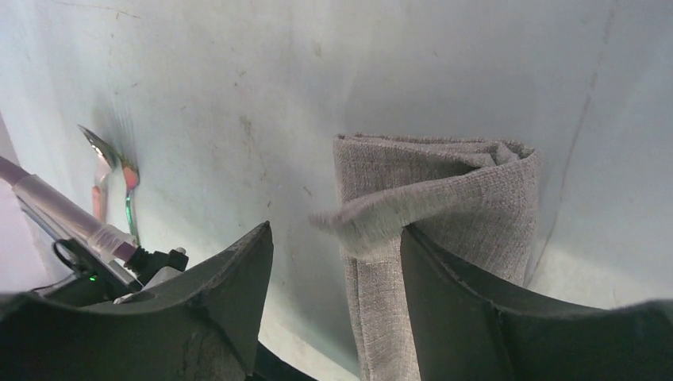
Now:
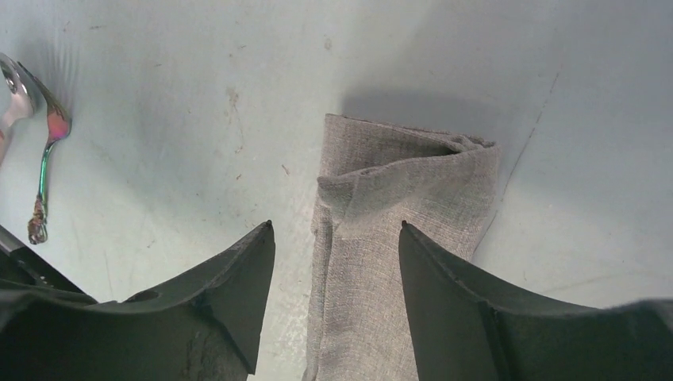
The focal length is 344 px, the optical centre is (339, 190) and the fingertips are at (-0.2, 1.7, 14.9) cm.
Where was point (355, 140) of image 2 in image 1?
[359, 165]
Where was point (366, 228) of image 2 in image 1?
[389, 250]
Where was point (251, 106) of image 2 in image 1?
[264, 132]
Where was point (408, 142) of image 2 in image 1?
[417, 160]
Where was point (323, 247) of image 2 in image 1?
[351, 276]
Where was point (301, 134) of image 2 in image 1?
[314, 152]
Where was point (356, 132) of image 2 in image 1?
[359, 155]
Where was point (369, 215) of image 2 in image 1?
[387, 239]
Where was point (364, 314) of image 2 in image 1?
[408, 340]
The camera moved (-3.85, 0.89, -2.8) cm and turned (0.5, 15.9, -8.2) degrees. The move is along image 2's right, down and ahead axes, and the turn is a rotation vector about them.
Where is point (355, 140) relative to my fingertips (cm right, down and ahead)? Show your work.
Match in image 1: (359, 165)
Lens distortion: small
Without the rotation = (359, 165) rotated by (-0.5, -15.9, 8.2) degrees = (266, 164)
Shift in x = 266 - 355 = -89 px
Pixels from centre = 266 - 339 = -73 px
Depth = (focal length * move right - pixels from centre * move ahead) / shift = (344 * (-3.85) - (-73) * (-2.8)) / (-89) = (-1324.4 - 204.4) / (-89) = -1528.8 / (-89) = 17.2 cm
Right of the camera = (x - centre x) * depth / focal length = (355 - 339) * 17.2 / 344 = 0.8 cm
Down from the camera = (y - centre y) * depth / focal length = (140 - 190) * 17.2 / 344 = -2.5 cm
Offset = (right, down, depth) - fingertips = (0.8, -2.5, 17.2) - (-0.2, 1.7, 14.9) = (1.0, -4.2, 2.3) cm
If I closed now, would that point be between the fingertips? no
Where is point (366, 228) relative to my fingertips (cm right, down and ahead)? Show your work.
Match in image 1: (389, 250)
Lens distortion: small
Without the rotation = (389, 250) rotated by (-0.5, -15.9, 8.2) degrees = (284, 253)
Shift in x = 284 - 366 = -82 px
Pixels from centre = 284 - 339 = -55 px
Depth = (focal length * move right - pixels from centre * move ahead) / shift = (344 * (-3.85) - (-55) * (-2.8)) / (-82) = (-1324.4 - 154) / (-82) = -1478.4 / (-82) = 18.0 cm
Right of the camera = (x - centre x) * depth / focal length = (366 - 339) * 18.0 / 344 = 1.4 cm
Down from the camera = (y - centre y) * depth / focal length = (228 - 190) * 18.0 / 344 = 2.0 cm
Offset = (right, down, depth) - fingertips = (1.4, 2.0, 18.0) - (-0.2, 1.7, 14.9) = (1.6, 0.3, 3.1) cm
If I closed now, would that point be between the fingertips? no
